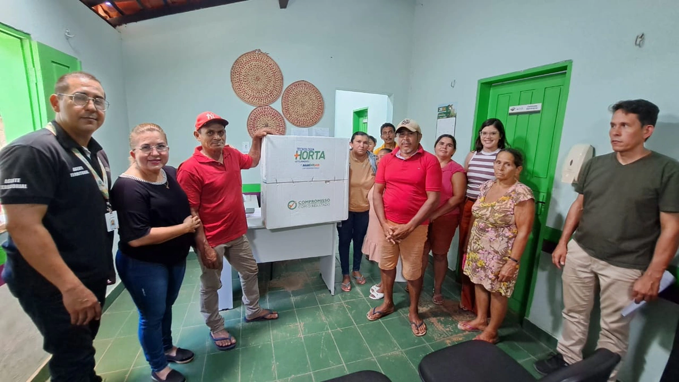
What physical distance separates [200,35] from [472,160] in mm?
2991

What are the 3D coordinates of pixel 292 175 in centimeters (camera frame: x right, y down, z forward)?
(-36, -12, 212)

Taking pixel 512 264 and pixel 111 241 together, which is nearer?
pixel 111 241

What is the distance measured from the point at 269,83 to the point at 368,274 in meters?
2.42

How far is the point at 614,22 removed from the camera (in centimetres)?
161

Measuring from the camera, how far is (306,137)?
2.07 metres

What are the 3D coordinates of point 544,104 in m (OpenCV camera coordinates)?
(1.54, -0.65, 2.10)

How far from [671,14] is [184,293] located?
3.73 m

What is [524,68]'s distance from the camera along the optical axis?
2.14 meters

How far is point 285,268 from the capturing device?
121 inches

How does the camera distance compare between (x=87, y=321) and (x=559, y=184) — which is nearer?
(x=87, y=321)

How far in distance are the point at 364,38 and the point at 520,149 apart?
2.27 meters

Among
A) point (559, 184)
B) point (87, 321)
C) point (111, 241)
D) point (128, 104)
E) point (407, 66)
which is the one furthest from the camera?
point (407, 66)

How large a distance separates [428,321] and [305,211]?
131cm

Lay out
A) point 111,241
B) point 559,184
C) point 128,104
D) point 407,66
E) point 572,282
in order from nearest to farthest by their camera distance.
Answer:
point 111,241 → point 572,282 → point 559,184 → point 128,104 → point 407,66

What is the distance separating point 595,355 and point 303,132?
3.16 metres

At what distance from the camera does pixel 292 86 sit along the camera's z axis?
3.31 metres

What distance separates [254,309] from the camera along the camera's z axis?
7.01ft

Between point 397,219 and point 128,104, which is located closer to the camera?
point 397,219

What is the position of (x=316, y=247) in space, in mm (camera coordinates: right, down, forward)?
(-204, 500, 2486)

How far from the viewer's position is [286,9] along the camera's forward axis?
3.16 meters

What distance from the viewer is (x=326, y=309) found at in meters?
2.34

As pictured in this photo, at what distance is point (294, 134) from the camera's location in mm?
3441
